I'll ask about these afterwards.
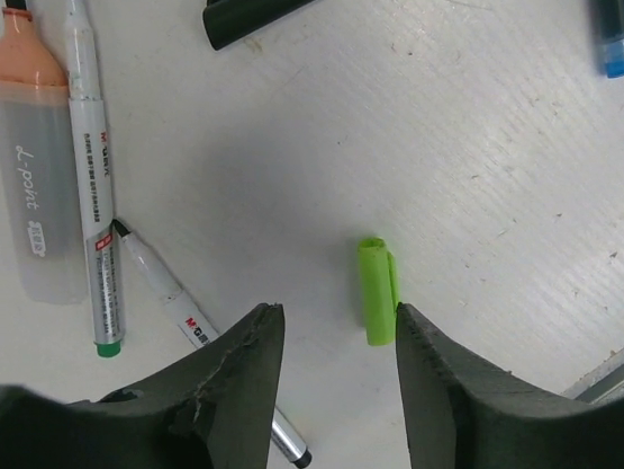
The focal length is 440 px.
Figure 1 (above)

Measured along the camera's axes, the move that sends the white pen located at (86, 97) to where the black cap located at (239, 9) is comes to 52mm right, 21mm up and 12mm back.
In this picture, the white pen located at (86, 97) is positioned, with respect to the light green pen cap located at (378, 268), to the left.
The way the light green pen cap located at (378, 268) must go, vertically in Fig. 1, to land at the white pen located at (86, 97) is up.
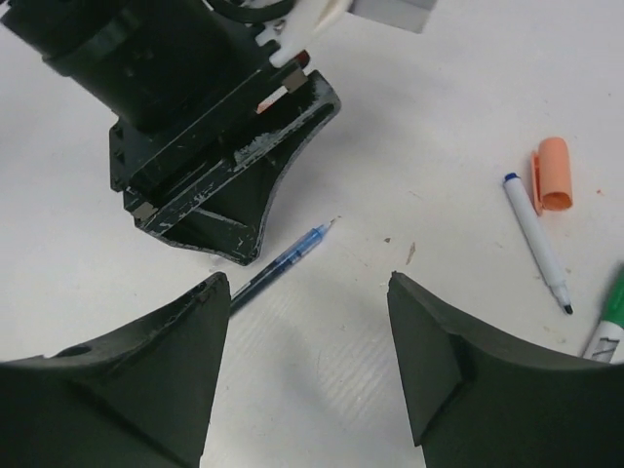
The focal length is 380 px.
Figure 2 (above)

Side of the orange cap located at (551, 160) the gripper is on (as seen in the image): left
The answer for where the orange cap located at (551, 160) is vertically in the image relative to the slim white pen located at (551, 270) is up.
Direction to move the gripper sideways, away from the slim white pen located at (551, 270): left.
